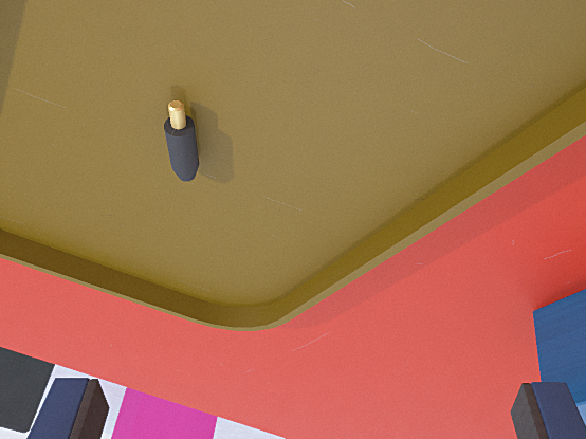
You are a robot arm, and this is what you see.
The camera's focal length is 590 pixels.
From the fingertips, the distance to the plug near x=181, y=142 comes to 132 mm.
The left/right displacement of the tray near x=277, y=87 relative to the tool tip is 12 mm to the left.
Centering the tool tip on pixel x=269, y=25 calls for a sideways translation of 13 mm to the left.
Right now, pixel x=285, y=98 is 123 mm from the gripper tips.
